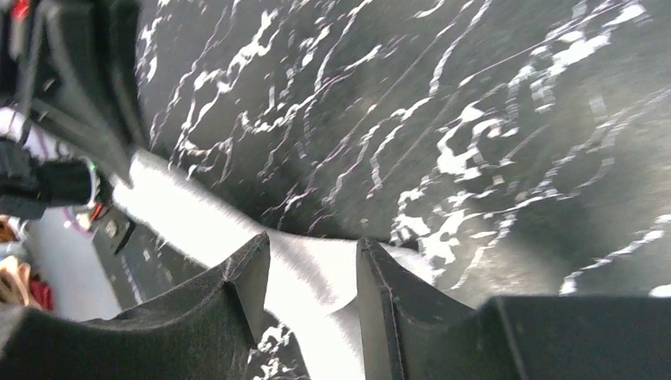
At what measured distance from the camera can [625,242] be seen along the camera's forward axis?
184 millimetres

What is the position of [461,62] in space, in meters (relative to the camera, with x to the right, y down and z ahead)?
(0.072, -0.073, 0.224)

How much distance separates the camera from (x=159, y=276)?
1.429ft

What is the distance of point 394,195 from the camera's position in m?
0.254

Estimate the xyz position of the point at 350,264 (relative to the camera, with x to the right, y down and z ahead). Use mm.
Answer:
(10, 50, 261)

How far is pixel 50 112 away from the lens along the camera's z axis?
247 mm

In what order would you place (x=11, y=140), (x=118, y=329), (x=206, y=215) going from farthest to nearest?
(x=11, y=140) → (x=206, y=215) → (x=118, y=329)

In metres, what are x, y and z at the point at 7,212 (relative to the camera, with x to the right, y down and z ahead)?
(-0.357, 0.025, 0.411)

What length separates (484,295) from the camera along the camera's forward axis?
22.4 centimetres

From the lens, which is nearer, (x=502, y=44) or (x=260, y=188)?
(x=502, y=44)

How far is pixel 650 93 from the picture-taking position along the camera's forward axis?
177 mm

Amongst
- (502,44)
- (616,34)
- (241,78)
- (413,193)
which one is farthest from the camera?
(241,78)

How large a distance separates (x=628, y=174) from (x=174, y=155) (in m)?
0.376

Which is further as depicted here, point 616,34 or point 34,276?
point 34,276

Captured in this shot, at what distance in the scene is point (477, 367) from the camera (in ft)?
0.129

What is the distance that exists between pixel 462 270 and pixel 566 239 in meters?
0.058

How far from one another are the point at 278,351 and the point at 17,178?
335mm

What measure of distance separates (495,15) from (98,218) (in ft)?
1.716

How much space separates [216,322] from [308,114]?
230 mm

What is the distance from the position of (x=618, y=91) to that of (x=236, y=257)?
189 millimetres

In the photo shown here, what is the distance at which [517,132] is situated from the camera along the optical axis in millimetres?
209

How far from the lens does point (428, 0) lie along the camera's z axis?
0.767 feet

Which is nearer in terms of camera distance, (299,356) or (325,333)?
(325,333)
